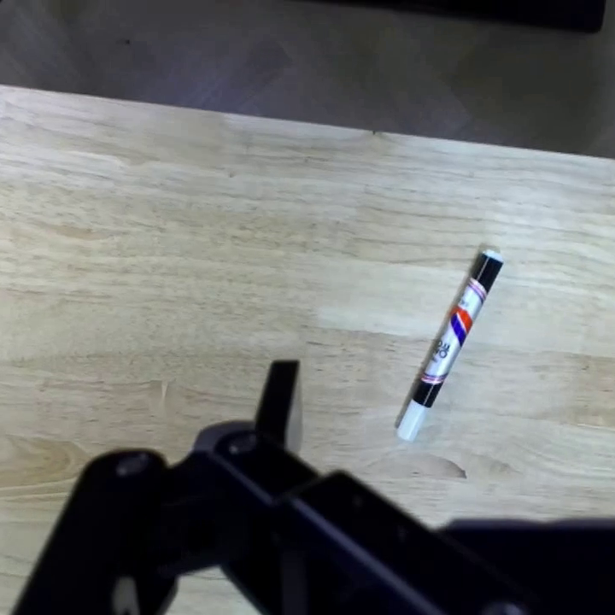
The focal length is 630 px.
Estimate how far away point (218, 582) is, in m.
0.470
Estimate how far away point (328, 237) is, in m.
0.431
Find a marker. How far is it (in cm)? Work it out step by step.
Pixel: (452, 342)
Edge pixels: (401, 438), (495, 251)
Apparent span = sqrt((495 - 401)^2 + (438 - 251)^2) = 209 px
True span: about 14.5 cm
Distance from the camera = focal length * true span / apparent span = 630 * 14.5 / 209 = 43.7 cm
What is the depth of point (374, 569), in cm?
8.0
